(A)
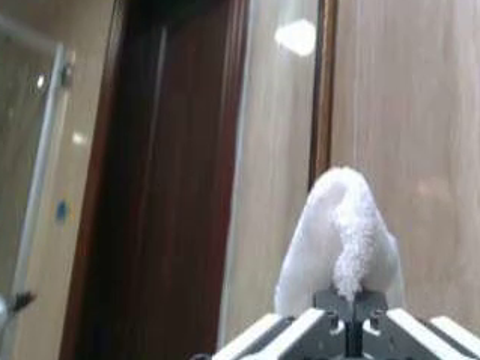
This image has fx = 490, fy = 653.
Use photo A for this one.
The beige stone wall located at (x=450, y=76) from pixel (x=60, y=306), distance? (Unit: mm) 1323 millimetres
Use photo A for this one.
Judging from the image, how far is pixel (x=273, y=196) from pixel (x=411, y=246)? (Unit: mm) 298 millimetres
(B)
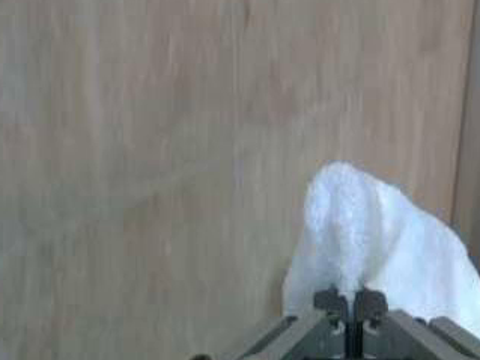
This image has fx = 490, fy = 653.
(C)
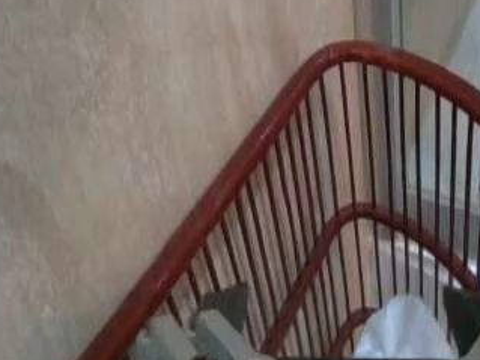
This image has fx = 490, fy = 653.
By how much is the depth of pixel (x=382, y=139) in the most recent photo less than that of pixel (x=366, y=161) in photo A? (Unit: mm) 450 millimetres
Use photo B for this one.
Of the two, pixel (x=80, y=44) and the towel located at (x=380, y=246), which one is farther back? the towel located at (x=380, y=246)
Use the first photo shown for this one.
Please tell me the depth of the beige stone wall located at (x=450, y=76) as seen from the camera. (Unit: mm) 750 millimetres
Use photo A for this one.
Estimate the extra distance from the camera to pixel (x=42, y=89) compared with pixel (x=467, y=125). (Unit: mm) 1300 millimetres
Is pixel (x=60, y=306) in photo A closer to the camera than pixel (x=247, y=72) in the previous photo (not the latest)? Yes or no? no
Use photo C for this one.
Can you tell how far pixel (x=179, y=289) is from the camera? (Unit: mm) 302 millimetres
